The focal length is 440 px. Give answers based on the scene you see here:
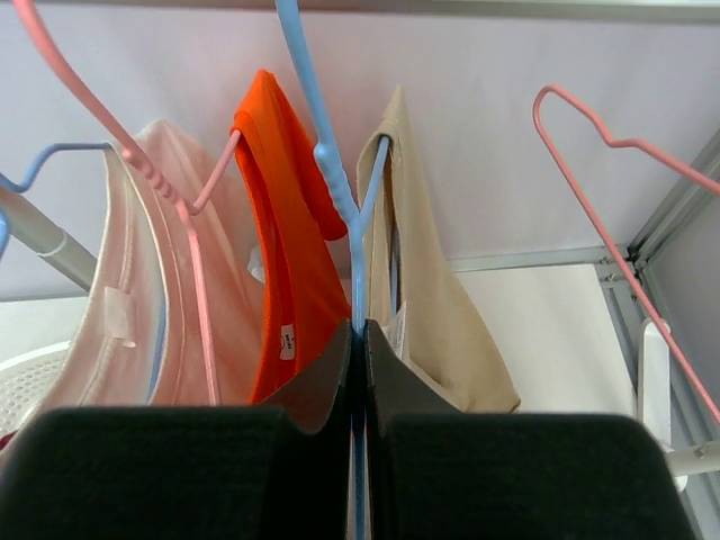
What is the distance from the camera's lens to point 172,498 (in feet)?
0.100

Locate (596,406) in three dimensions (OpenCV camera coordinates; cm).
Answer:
(29.2, 16.9, 54.9)

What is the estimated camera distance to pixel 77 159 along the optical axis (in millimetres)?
467

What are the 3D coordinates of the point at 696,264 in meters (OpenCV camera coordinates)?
(0.434, -0.010, 0.569)

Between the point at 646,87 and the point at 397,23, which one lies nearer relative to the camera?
the point at 397,23

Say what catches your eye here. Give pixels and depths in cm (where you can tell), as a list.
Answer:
- orange t-shirt (295, 225): 30.0 cm
- blue hanger (339, 181)
- small tag (287, 339): 26.4 cm
- beige t-shirt (433, 326)

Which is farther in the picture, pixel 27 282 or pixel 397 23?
pixel 27 282

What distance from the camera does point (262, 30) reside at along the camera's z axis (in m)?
0.358

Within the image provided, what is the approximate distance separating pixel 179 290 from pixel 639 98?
0.463m

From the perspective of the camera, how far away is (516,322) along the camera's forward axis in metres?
0.615

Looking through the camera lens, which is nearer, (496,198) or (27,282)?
(496,198)

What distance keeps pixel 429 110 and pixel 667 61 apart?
0.722 ft

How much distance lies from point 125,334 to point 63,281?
0.568 meters

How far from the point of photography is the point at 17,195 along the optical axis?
9.23 inches

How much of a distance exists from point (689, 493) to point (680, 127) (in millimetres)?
420

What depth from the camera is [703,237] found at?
551mm

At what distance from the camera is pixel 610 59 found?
0.395m

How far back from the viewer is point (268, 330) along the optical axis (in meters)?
0.241
